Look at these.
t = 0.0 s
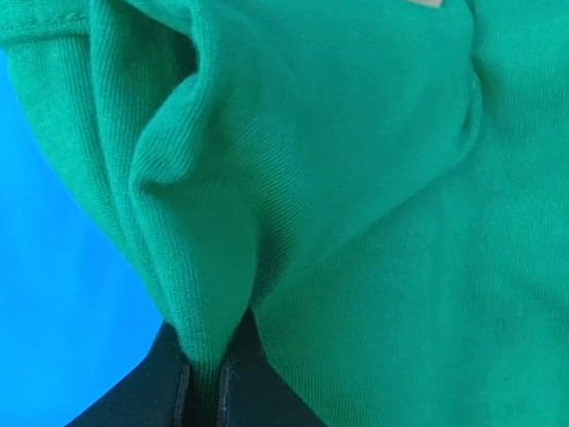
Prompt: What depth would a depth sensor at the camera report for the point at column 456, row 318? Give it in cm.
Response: About 20.5 cm

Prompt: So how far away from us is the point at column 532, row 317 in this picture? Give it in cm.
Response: About 20.4 cm

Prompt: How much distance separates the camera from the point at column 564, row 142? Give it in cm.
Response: About 20.2 cm

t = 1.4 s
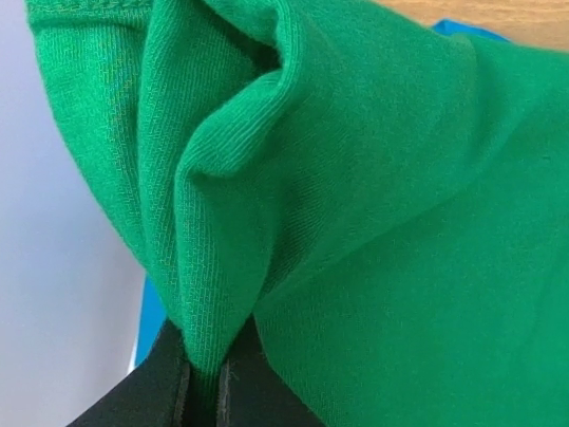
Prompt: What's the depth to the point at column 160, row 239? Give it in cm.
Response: About 10.8 cm

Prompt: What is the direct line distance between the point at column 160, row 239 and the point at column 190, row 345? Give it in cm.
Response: About 1.8 cm

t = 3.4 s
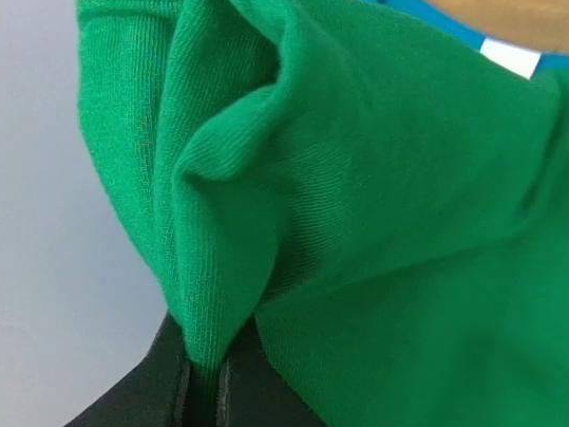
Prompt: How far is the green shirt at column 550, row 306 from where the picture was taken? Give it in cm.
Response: About 24.1 cm

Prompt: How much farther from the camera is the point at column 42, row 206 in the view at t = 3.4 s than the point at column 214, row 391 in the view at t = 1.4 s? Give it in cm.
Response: 18.6 cm

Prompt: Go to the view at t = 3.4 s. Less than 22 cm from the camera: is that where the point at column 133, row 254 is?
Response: No

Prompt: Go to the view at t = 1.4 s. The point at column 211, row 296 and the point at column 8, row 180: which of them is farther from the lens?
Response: The point at column 8, row 180

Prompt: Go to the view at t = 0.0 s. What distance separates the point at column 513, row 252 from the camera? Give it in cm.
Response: About 20.5 cm

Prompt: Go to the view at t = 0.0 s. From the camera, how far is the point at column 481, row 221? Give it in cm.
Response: About 20.6 cm

